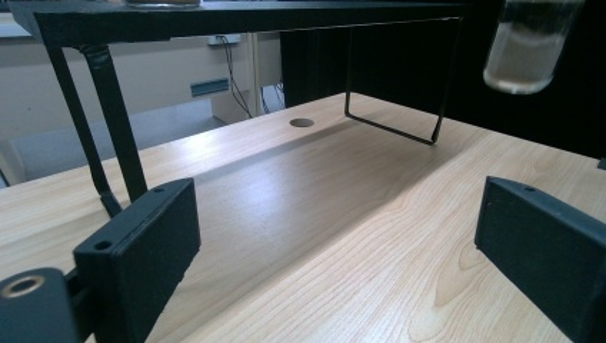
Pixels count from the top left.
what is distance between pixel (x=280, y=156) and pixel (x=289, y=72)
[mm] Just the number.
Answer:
1485
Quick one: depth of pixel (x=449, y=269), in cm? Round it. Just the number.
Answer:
36
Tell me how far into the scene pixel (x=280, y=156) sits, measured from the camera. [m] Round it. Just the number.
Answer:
0.62
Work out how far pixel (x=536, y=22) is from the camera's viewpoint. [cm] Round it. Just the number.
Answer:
34
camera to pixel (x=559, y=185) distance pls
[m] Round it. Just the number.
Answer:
0.52
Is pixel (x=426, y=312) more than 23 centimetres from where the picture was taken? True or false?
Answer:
true
